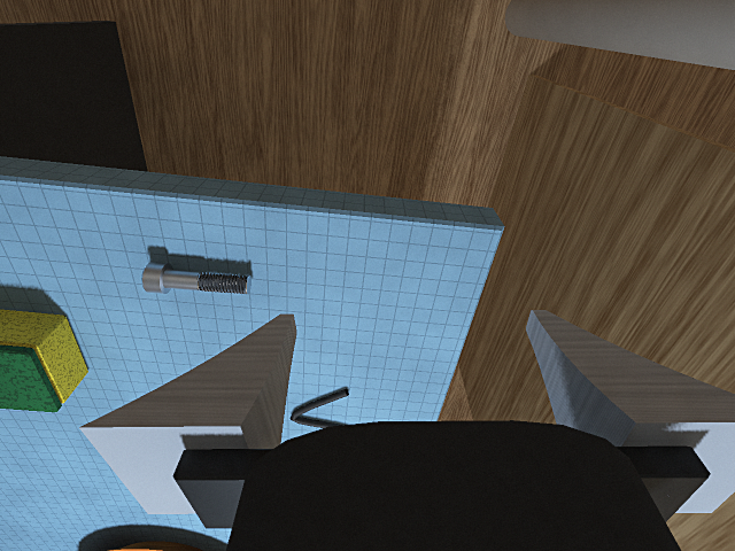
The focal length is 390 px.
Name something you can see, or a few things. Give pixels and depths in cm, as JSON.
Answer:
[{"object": "bolt", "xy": [191, 280], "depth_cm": 22.8}]

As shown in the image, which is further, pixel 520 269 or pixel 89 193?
pixel 520 269

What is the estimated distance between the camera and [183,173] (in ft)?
3.713

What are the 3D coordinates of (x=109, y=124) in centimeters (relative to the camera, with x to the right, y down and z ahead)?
(-62.4, -36.6, 93.4)

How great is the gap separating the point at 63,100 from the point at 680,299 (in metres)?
1.120

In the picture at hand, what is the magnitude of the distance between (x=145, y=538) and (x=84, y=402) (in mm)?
253

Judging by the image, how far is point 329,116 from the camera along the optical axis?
1.042m

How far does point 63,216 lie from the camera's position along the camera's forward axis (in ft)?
0.721

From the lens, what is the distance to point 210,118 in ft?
3.429

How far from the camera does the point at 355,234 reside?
0.227m

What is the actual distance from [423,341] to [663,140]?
51.1cm

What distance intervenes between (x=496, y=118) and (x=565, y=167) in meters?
0.343

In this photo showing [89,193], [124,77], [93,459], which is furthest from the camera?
[124,77]

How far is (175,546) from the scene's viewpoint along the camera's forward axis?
1.463 feet

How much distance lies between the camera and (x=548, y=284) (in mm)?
800

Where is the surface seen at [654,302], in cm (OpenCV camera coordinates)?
(39.1, 3.7, 52.6)

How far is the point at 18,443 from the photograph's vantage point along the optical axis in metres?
0.345
